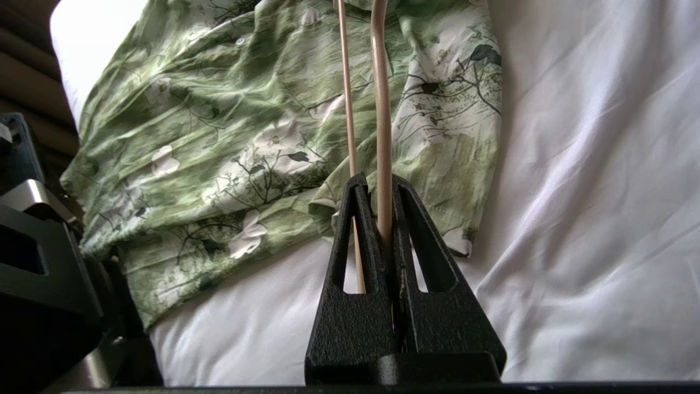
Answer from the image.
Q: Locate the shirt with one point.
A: x=246, y=121
